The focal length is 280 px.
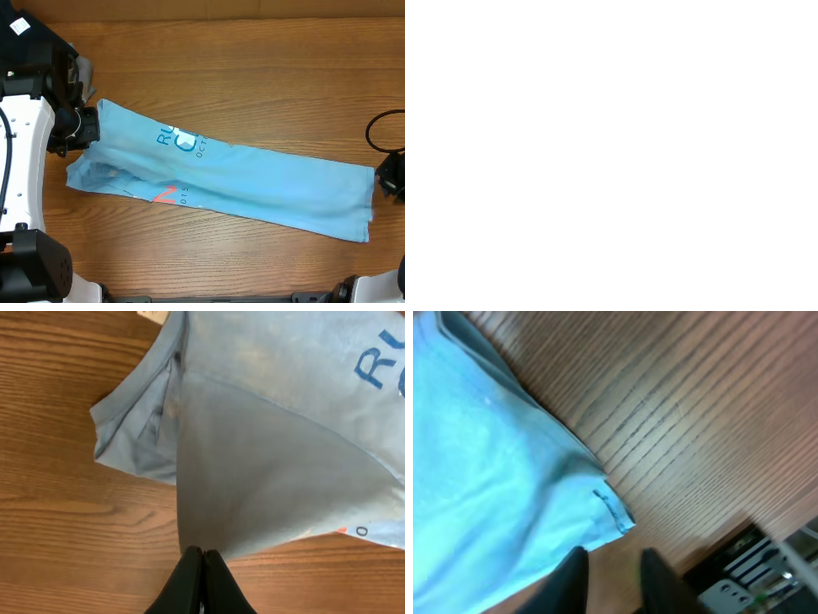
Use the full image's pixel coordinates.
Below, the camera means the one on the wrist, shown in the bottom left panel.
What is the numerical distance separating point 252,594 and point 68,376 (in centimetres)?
31.0

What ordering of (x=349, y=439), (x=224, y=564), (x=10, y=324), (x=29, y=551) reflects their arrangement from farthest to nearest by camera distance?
(x=29, y=551), (x=349, y=439), (x=10, y=324), (x=224, y=564)

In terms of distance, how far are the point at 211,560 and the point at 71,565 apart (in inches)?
11.52

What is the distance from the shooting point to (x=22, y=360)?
0.759 ft

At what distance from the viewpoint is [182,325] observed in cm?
22.1

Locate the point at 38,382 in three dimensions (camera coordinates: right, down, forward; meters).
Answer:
(-0.143, -0.069, 0.238)

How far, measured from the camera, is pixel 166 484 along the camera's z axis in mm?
276

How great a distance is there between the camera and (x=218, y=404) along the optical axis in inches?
9.41

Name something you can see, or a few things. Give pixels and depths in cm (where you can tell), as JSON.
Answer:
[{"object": "shirt", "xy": [287, 437]}, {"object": "sleeve", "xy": [136, 429], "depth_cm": 25.4}]

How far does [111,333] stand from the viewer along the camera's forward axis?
22.4 centimetres

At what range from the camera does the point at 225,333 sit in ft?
0.73

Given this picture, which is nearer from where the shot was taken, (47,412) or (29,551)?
(47,412)

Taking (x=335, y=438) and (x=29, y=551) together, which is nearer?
(x=335, y=438)

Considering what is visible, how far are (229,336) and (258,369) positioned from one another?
3.7 cm

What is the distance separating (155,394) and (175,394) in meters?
0.02

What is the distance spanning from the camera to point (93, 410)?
247 mm

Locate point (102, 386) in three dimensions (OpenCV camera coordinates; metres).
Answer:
(-0.087, -0.067, 0.240)

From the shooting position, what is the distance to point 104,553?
30.7cm
